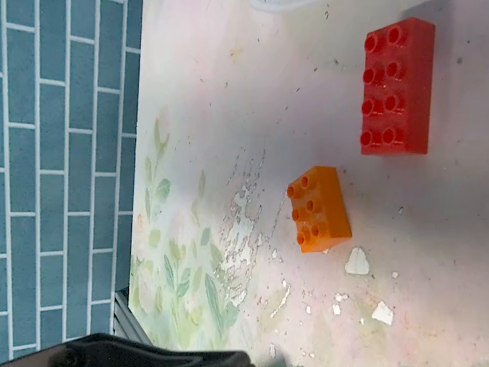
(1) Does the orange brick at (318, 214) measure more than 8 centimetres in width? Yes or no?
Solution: No
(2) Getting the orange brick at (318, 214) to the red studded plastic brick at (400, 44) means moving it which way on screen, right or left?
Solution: Right
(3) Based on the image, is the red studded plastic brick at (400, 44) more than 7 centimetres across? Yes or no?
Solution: No
